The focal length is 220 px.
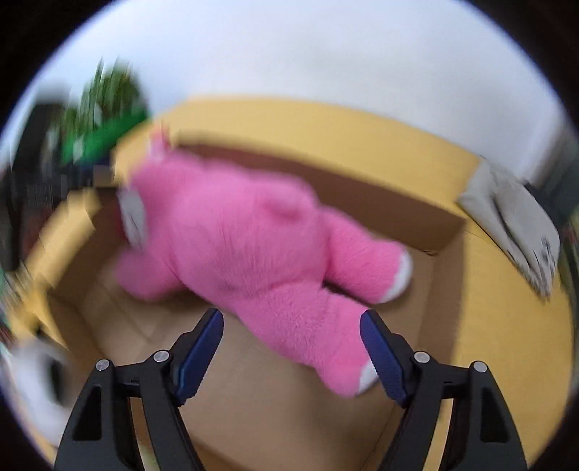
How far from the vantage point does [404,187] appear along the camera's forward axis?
0.375 m

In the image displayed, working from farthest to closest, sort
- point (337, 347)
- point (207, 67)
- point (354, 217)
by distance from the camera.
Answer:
point (207, 67), point (354, 217), point (337, 347)

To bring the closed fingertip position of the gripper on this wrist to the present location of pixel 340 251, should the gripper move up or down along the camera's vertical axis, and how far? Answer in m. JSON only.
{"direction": "up", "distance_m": 0.035}

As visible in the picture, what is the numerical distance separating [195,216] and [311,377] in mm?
193

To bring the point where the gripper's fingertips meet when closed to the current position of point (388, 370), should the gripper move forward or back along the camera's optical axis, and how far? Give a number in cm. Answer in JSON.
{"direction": "back", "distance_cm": 5.2}

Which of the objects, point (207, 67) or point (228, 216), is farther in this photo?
point (207, 67)

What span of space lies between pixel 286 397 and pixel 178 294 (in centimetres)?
17.1

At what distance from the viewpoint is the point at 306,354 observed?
174 mm

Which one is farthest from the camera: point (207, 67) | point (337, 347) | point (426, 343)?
point (207, 67)

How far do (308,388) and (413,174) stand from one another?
43.6 centimetres

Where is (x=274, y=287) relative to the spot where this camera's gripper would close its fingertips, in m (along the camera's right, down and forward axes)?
(-0.015, -0.006, 0.052)

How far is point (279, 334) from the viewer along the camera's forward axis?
0.175 metres

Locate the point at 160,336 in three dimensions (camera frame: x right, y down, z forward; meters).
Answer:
(-0.152, 0.100, 0.213)

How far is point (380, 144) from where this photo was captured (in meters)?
0.454

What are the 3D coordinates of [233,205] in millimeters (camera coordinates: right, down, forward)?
(-47, -36, 175)

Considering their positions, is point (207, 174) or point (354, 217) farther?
point (354, 217)

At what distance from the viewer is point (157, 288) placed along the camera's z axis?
0.687 feet

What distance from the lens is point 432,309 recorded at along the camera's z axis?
0.729 ft

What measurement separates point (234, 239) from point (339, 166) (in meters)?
0.298

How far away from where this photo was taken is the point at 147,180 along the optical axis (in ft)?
0.618

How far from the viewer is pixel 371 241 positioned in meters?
0.223

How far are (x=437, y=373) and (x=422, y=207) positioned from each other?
0.216 metres

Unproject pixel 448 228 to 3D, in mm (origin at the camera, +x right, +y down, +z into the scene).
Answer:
(201, -28, 232)

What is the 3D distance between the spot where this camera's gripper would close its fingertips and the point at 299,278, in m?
0.058

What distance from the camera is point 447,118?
1.487 feet

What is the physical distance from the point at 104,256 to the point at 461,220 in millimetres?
511

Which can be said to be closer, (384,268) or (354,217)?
(384,268)
